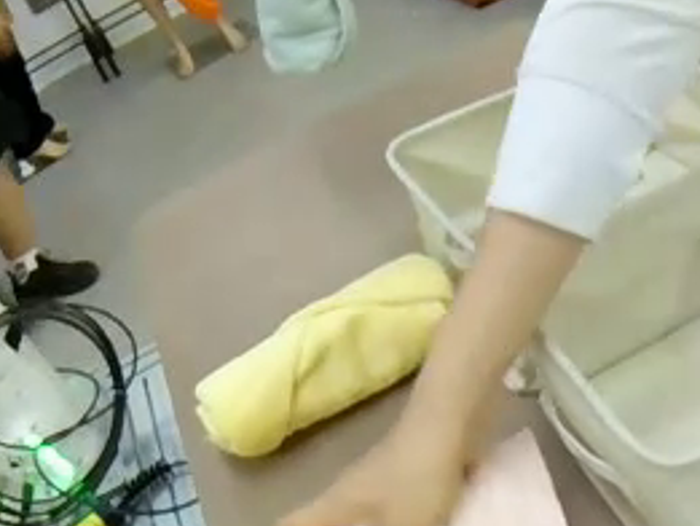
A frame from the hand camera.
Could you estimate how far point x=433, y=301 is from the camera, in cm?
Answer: around 78.0 cm
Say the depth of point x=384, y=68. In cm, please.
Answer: around 324.7 cm
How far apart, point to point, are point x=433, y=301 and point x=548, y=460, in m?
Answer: around 0.162 m
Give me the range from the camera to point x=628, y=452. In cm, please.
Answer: around 52.0 cm
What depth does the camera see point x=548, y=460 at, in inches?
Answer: around 27.4 in
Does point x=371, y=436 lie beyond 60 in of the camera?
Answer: no
